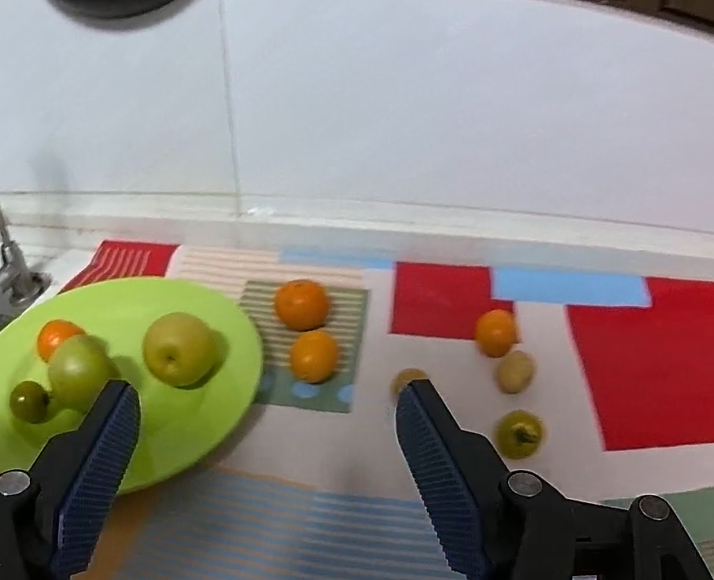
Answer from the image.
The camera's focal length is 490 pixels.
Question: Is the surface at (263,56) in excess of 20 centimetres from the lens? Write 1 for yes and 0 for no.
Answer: 1

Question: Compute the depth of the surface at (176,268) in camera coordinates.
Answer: Approximately 42.1 centimetres.

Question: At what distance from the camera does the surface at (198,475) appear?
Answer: Approximately 25.4 centimetres.

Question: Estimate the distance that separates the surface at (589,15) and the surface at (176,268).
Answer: Approximately 42.5 centimetres.

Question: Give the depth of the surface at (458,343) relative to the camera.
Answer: Approximately 36.4 centimetres.

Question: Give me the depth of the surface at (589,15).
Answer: Approximately 31.4 centimetres.

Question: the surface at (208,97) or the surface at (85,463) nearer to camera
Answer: The surface at (85,463).

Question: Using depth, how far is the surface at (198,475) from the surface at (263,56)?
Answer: Approximately 31.9 centimetres.

